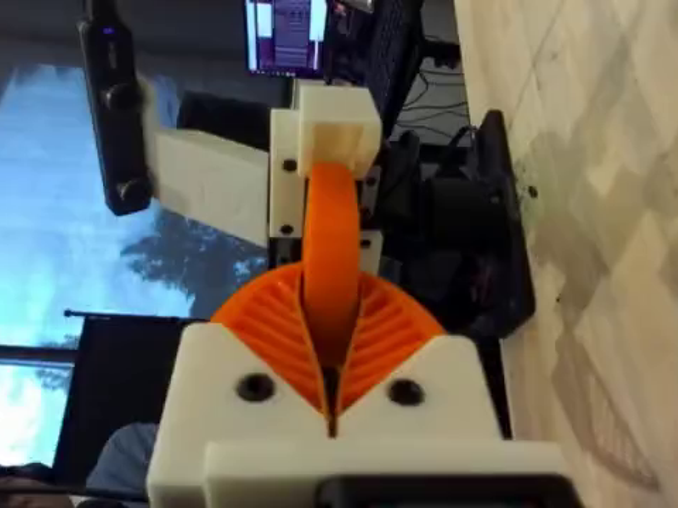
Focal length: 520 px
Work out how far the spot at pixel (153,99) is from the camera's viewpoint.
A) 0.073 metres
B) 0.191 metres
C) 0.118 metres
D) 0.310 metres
D
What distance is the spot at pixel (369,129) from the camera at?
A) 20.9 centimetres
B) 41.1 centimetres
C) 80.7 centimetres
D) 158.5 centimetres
A
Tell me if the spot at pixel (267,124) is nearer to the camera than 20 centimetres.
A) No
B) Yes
A
